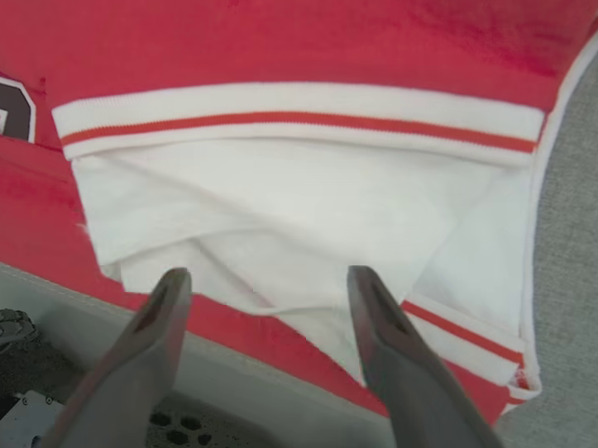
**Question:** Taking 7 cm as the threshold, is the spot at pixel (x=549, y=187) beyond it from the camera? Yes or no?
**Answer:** yes

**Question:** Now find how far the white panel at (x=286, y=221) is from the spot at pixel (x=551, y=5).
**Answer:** 8.9 cm

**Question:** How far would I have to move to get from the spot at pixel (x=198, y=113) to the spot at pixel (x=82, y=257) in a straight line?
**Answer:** 9.1 cm

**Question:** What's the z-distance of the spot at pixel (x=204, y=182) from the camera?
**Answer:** 13.6 cm

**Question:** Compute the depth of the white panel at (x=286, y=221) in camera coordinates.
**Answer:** 13.5 cm

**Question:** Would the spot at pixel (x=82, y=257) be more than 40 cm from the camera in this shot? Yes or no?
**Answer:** no

